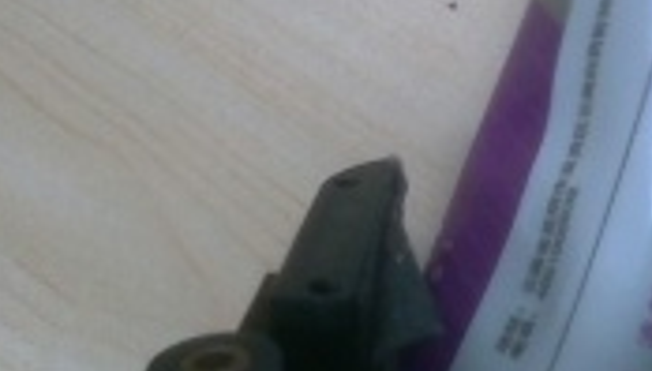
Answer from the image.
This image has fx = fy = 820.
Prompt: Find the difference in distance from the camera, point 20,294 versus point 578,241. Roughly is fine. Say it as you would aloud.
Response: Five centimetres.

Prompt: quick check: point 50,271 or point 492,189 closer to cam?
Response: Point 492,189.

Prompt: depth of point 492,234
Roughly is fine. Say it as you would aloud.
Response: Eight centimetres.

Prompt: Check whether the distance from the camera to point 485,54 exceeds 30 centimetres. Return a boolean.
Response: False

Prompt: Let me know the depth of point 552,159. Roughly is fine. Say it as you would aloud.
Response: Nine centimetres.

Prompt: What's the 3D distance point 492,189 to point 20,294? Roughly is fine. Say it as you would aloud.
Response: Eight centimetres.

